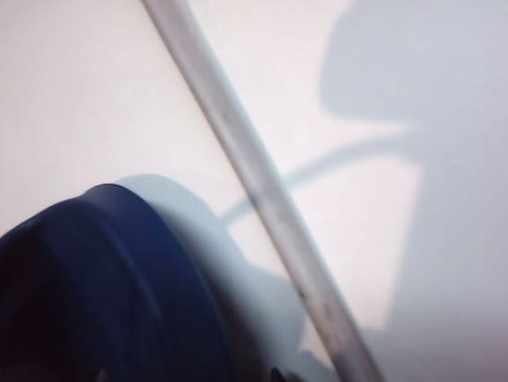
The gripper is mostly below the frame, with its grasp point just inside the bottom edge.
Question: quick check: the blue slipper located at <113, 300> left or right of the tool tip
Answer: Left

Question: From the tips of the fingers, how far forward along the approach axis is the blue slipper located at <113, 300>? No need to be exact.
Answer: 1 in

